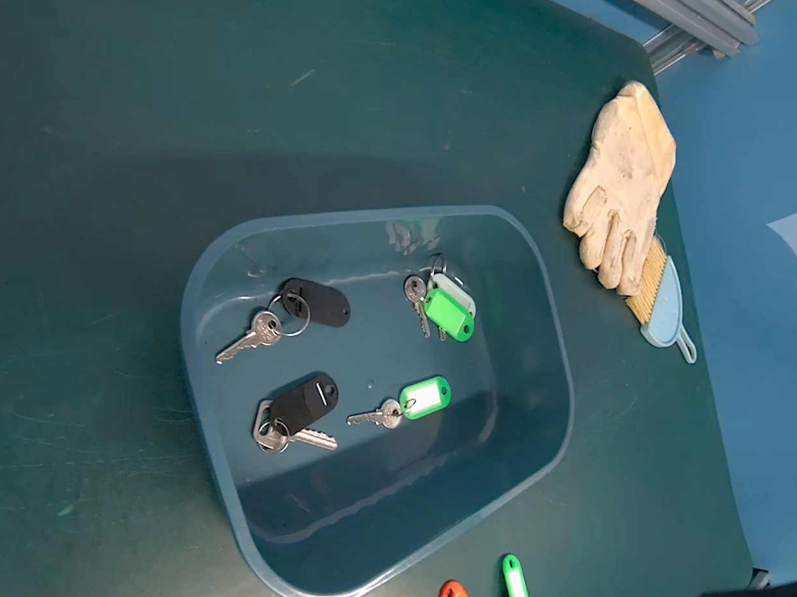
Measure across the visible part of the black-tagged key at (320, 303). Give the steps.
Real size ≈ 4.6 cm
Endpoints: (279, 293), (350, 311)
Apparent size = sqrt((350 - 279)^2 + (311 - 293)^2) = 73 px
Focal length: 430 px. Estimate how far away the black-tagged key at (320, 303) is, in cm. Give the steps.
Depth = focal length * real size / apparent size = 430 * 4.6 / 73 = 27.1 cm
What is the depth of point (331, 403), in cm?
26.2
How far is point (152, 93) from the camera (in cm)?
22.9
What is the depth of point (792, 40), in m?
0.509
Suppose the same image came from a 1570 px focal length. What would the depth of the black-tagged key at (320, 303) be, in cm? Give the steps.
Depth = focal length * real size / apparent size = 1570 * 4.6 / 73 = 98.9 cm
